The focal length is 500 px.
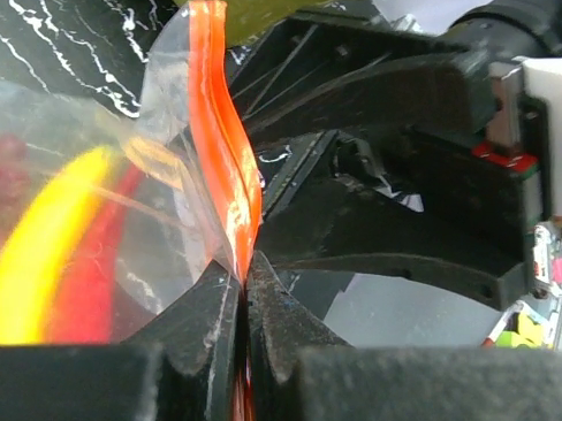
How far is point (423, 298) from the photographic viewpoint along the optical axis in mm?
644

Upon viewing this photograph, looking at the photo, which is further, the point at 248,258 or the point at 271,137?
the point at 271,137

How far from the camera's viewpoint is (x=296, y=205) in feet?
0.794

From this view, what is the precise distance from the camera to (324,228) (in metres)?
0.224

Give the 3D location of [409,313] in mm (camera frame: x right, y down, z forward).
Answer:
(155, 125, 620)

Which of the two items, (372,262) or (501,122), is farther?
(372,262)

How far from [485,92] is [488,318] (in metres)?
0.674

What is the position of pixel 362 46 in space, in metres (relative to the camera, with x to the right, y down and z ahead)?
(0.028, -0.058, 0.174)

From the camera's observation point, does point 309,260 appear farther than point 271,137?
Yes

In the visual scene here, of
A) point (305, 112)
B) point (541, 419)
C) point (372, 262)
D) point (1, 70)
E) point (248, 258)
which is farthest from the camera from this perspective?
point (1, 70)

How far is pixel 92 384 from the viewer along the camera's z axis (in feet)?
0.105

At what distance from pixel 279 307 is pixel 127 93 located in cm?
35.9

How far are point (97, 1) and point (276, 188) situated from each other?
23.9 centimetres

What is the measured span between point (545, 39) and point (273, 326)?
160 millimetres

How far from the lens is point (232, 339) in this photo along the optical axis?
0.261ft

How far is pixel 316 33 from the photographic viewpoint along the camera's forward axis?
0.618ft

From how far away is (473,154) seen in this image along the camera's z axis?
0.172 meters

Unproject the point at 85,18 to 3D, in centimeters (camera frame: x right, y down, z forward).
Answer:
(-16.0, -15.8, 39.2)

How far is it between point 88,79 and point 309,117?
0.927 feet

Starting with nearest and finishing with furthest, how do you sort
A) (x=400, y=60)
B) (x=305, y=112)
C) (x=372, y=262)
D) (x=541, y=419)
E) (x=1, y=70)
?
(x=541, y=419), (x=400, y=60), (x=305, y=112), (x=372, y=262), (x=1, y=70)

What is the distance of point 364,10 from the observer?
2.158 ft

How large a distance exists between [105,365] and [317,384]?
0.014 metres

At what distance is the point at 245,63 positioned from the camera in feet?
0.651
